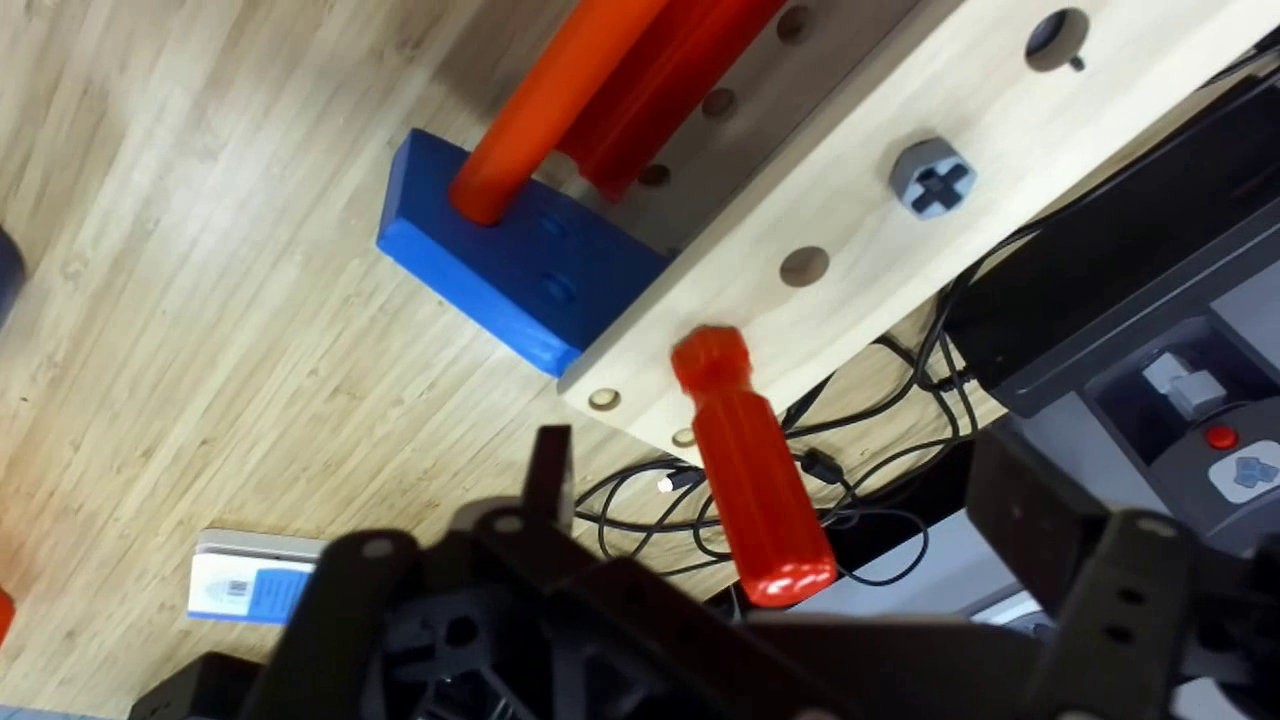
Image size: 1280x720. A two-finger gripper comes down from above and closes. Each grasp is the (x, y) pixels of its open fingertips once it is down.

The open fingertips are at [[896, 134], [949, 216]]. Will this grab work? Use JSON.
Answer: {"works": true}

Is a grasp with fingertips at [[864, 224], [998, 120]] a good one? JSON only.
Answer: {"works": true}

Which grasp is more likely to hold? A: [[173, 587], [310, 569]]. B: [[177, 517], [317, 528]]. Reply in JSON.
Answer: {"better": "A", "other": "misses"}

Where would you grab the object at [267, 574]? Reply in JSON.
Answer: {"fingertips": [[177, 564], [308, 577]]}

